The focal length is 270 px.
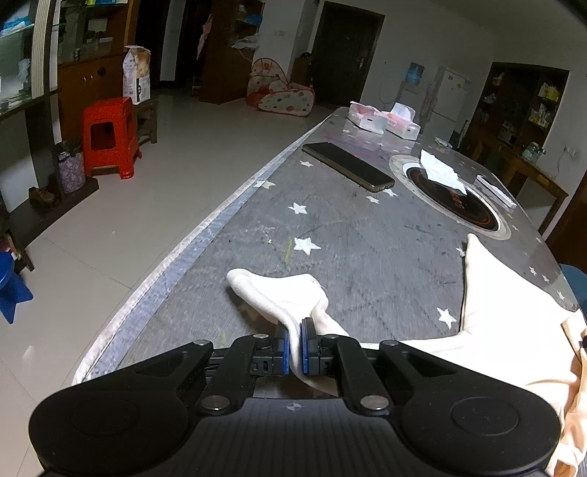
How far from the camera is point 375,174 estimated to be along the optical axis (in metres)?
0.425

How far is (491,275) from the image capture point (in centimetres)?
29.5

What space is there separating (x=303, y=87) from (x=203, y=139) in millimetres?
2048

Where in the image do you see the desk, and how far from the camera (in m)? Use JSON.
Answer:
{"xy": [367, 239], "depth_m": 0.297}

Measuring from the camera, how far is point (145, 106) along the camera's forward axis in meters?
1.578

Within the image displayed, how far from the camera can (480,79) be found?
3.136 m

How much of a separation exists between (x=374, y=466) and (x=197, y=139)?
2448 millimetres

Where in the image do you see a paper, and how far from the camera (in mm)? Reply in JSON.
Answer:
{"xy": [440, 171], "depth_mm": 589}

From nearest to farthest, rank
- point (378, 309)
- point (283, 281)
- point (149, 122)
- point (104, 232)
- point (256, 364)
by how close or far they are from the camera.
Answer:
point (256, 364) < point (283, 281) < point (378, 309) < point (104, 232) < point (149, 122)

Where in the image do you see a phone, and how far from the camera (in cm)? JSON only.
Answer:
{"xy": [349, 167], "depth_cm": 42.3}

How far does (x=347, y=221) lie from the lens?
31.6cm

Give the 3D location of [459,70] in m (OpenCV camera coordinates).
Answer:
(2.813, -3.206, 3.175)

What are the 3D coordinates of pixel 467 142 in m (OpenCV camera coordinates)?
(2.840, -1.911, 3.547)

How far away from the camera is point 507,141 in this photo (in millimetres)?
2933

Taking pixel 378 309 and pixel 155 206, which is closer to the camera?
pixel 378 309

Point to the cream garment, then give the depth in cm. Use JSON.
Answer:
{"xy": [290, 305], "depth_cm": 17.0}

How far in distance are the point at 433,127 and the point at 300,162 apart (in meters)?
4.445

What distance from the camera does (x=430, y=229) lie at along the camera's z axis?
1.154 ft

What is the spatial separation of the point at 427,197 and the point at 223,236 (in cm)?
37.9

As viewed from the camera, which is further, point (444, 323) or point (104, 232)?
point (104, 232)

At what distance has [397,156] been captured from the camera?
591 mm
